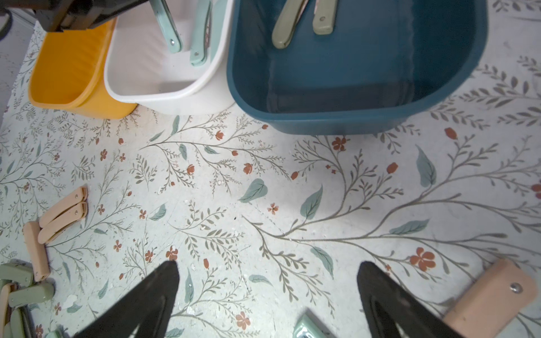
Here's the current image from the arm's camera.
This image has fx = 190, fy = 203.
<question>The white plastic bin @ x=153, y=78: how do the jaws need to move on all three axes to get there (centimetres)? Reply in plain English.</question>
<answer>16.4 centimeters left, 7.2 centimeters up and 22.5 centimeters forward, relative to the hand.</answer>
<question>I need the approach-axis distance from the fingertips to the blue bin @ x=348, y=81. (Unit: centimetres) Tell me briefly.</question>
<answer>Estimated 14.1 centimeters.</answer>
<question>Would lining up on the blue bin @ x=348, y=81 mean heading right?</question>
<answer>yes</answer>
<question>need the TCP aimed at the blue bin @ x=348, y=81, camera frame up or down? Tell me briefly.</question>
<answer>That's a move up.</answer>
